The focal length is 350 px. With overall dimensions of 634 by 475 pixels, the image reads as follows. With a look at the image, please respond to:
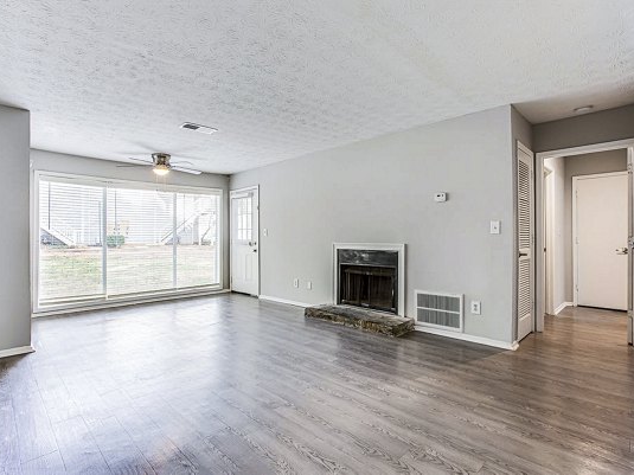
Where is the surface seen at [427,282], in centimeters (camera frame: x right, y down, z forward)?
(131, 54, 427)

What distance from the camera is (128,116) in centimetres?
378

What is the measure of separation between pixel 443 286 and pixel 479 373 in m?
1.28

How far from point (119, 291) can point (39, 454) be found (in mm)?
4628

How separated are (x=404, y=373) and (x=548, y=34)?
2.67 metres

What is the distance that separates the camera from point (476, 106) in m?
3.67

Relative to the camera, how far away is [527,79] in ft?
10.1

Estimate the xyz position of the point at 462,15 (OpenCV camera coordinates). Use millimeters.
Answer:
(878, -1337, 2161)

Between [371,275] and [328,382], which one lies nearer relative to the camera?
[328,382]

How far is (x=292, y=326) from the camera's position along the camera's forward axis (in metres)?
4.55

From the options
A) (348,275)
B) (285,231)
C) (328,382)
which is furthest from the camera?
(285,231)

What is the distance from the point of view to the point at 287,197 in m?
6.10

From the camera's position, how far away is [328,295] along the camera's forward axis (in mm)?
5447

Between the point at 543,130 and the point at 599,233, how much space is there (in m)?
2.42

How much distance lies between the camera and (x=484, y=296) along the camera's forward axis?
12.6 ft

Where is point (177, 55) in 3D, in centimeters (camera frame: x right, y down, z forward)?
(-101, -132, 255)

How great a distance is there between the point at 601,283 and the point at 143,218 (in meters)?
7.65

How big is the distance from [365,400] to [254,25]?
258cm

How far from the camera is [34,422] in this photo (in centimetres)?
216

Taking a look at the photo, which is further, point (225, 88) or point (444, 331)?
point (444, 331)

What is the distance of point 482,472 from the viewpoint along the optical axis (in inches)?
68.5

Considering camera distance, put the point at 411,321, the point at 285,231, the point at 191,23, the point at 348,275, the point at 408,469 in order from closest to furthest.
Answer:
the point at 408,469, the point at 191,23, the point at 411,321, the point at 348,275, the point at 285,231

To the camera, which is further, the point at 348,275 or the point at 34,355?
the point at 348,275
